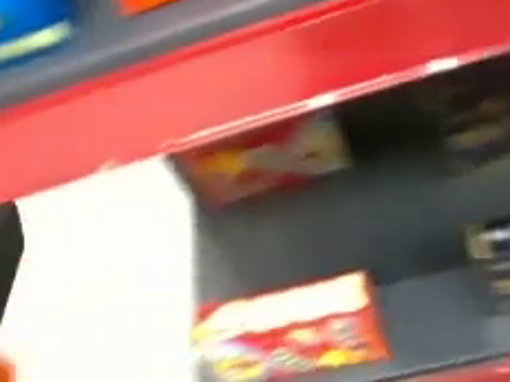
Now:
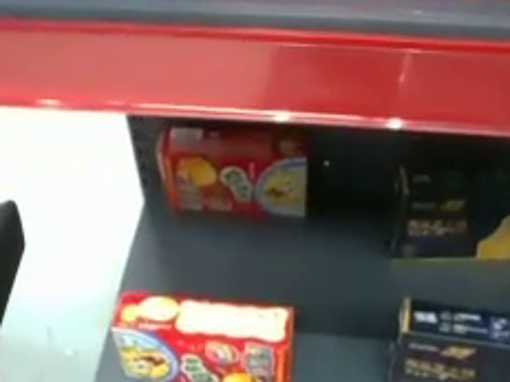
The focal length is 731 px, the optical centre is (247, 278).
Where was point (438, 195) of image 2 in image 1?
[473, 101]
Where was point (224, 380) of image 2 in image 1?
[319, 361]
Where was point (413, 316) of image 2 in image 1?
[484, 239]
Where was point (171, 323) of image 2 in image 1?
[246, 328]
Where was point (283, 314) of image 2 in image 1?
[356, 279]
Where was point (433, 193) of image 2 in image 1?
[469, 101]
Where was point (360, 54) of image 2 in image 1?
[314, 27]
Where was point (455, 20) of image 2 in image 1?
out of view
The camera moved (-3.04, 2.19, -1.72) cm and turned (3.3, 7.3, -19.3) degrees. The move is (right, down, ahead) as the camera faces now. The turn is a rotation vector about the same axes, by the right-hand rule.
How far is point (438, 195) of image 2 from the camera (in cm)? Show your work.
Match in image 1: (473, 101)
Lens distortion: small
With the camera's turn undone = (473, 101) rotated by (-3.3, -7.3, 19.3) degrees = (411, 215)
Disparity in x = 411 - 438 = -27 px
Pixels from centre = 411 - 247 = 164 px
Depth = (focal length * move right - pixels from centre * move ahead) / disparity = (731 * (-3.04) - 164 * (-1.72)) / (-27) = (-2222.24 - (-282.08)) / (-27) = -1940.16 / (-27) = 71.9 cm
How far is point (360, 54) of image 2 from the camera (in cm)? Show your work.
Match in image 1: (314, 27)
Lens distortion: small
With the camera's turn undone = (314, 27) rotated by (-3.3, -7.3, 19.3) degrees = (292, 95)
Disparity in x = 292 - 360 = -68 px
Pixels from centre = 292 - 247 = 45 px
Depth = (focal length * move right - pixels from centre * move ahead) / disparity = (731 * (-3.04) - 45 * (-1.72)) / (-68) = (-2222.24 - (-77.4)) / (-68) = -2144.84 / (-68) = 31.5 cm
